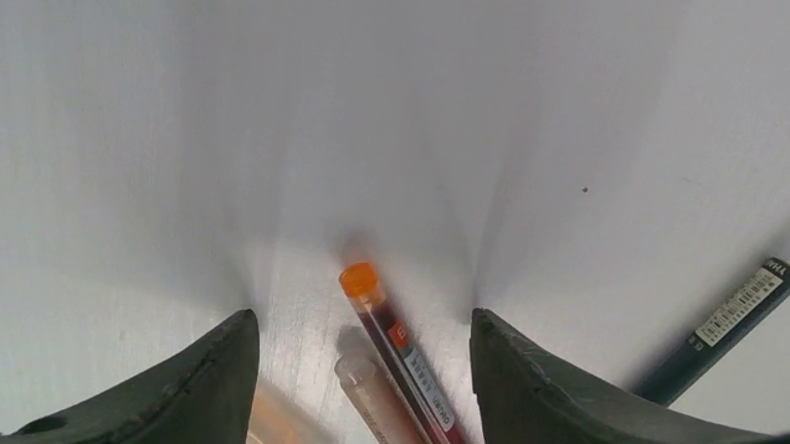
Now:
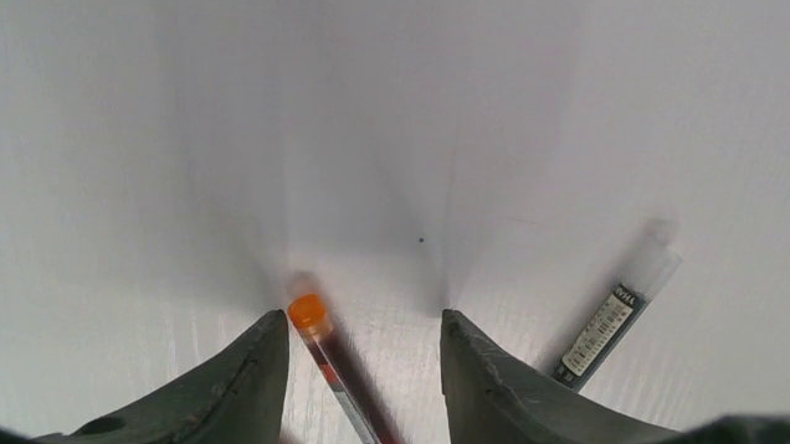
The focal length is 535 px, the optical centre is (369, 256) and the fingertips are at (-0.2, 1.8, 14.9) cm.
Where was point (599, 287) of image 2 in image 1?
[747, 259]
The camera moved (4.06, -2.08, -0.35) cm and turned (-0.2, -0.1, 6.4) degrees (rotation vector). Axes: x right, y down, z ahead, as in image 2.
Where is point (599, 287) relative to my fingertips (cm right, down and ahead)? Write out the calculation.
Same point in image 1: (747, 259)
Lens distortion: small
Without the rotation = (747, 259) rotated by (0.2, 0.1, -6.4) degrees = (746, 215)
Parallax in x = 746 - 599 = 147 px
Pixels from centre = 746 - 369 = 377 px
Depth = (focal length · move right - pixels from centre · move ahead) / parallax = (535 · 4.06 - 377 · (-0.35)) / 147 = (2172.1 - (-131.95)) / 147 = 2304.05 / 147 = 15.7 cm
Right of the camera = (x - centre x) · depth / focal length = (599 - 369) · 15.7 / 535 = 6.7 cm
Down from the camera = (y - centre y) · depth / focal length = (287 - 256) · 15.7 / 535 = 0.9 cm
Offset = (right, down, depth) - fingertips = (6.7, 0.9, 15.7) - (-0.2, 1.8, 14.9) = (6.9, -0.9, 0.8) cm
Between the fingers? no
